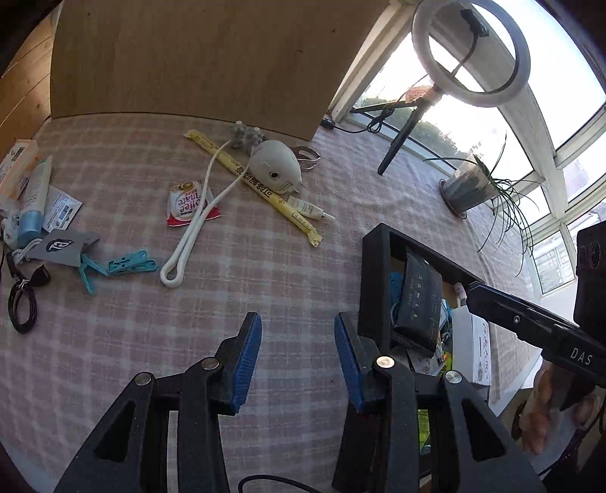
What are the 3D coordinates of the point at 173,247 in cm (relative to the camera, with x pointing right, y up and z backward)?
(-13.5, 1.1, -22.3)

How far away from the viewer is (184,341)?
19.4cm

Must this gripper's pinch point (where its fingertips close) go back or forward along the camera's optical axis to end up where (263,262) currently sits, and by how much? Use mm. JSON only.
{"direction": "forward", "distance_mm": 129}

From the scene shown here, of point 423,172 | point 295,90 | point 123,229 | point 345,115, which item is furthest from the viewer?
point 423,172

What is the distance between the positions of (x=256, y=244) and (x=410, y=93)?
15.64 inches

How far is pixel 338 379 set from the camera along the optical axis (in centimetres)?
23.9

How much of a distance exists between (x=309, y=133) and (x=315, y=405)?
1.336 ft

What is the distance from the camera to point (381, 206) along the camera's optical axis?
15.23 inches

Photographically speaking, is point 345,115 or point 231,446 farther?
point 345,115

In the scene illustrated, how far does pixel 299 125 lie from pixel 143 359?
1.309ft

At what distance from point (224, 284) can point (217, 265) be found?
0.073ft

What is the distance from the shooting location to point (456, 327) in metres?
0.278

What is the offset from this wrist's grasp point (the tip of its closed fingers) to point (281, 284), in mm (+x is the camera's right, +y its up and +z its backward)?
(-19, 4, -128)

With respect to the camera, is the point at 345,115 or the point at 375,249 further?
the point at 345,115

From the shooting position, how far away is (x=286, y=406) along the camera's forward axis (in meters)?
0.206

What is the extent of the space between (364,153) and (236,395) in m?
0.487

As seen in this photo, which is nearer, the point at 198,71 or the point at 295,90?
the point at 198,71

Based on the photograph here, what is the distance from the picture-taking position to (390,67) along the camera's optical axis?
1.164 feet

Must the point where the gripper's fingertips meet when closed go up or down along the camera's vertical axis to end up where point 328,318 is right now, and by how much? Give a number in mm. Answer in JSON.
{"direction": "down", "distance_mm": 36}

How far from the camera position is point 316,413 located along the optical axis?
21.3cm

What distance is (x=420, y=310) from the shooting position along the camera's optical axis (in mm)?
254

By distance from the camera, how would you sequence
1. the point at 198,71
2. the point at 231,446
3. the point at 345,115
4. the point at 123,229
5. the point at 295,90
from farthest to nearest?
the point at 345,115 → the point at 295,90 → the point at 198,71 → the point at 123,229 → the point at 231,446

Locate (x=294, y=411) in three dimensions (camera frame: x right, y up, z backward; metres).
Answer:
(-0.005, -0.162, -0.206)

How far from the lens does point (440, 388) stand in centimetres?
6.3

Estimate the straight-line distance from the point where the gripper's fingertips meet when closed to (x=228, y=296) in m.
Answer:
0.122

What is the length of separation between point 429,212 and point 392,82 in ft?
1.030

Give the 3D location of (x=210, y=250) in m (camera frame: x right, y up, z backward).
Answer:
(-0.096, 0.007, -0.239)
